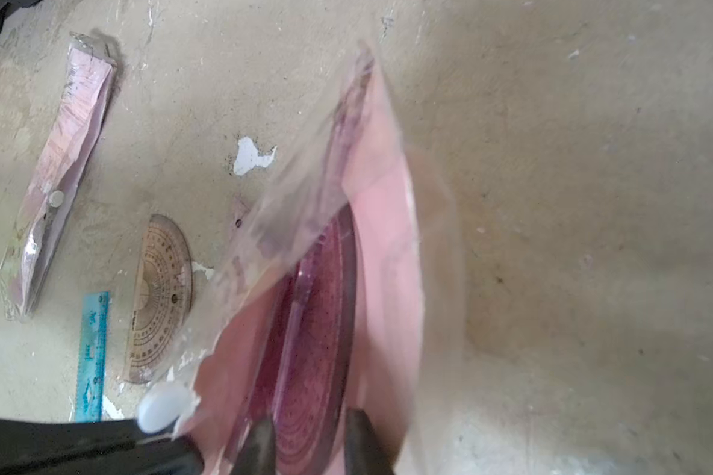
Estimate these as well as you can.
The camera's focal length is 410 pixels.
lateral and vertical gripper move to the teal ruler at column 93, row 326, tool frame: 15.2 cm left and 11.1 cm down
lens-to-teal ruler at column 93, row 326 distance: 28.7 cm
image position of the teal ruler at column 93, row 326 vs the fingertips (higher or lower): higher
